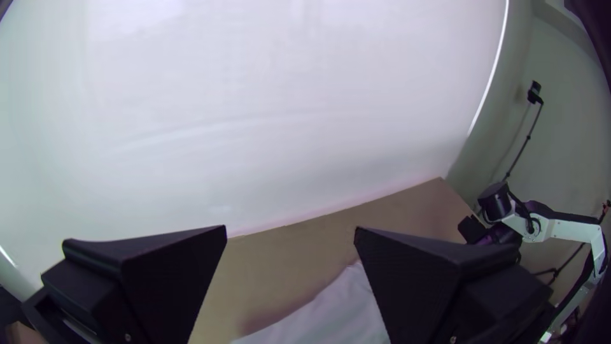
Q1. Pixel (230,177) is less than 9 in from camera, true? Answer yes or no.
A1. No.

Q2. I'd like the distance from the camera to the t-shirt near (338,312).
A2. It's roughly 13.6 in from the lens.

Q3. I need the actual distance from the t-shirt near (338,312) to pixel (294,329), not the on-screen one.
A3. Straight line: 3.4 in.

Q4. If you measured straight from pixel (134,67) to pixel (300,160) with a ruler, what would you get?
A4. Roughly 13.0 in.

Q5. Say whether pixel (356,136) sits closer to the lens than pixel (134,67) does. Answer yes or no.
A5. No.

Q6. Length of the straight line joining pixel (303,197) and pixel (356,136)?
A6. Estimated: 7.2 in.

